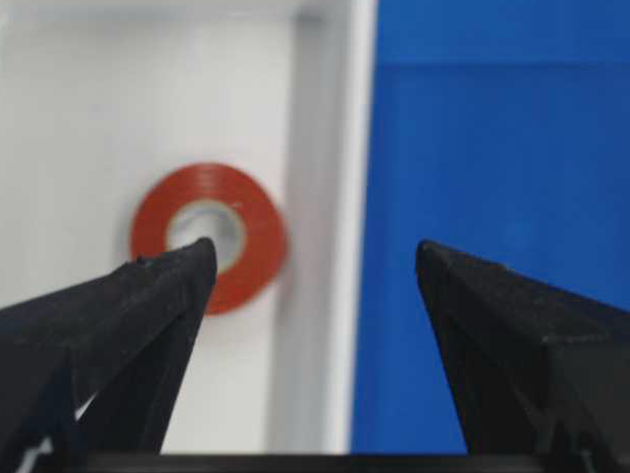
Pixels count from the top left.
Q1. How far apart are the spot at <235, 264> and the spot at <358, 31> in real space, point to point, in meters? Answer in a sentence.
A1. distance from the spot at <235, 264> to the spot at <358, 31> is roughly 0.121 meters

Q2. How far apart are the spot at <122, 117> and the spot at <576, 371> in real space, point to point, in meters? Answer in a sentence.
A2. distance from the spot at <122, 117> to the spot at <576, 371> is roughly 0.302 meters

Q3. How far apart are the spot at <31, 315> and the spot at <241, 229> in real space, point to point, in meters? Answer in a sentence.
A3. distance from the spot at <31, 315> to the spot at <241, 229> is roughly 0.210 meters

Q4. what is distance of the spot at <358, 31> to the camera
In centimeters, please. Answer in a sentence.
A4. The spot at <358, 31> appears at a camera distance of 29.5 centimeters.

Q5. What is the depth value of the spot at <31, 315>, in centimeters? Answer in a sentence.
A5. The camera is separated from the spot at <31, 315> by 10.4 centimeters.

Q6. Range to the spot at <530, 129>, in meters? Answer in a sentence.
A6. The z-distance from the camera to the spot at <530, 129> is 0.329 meters.

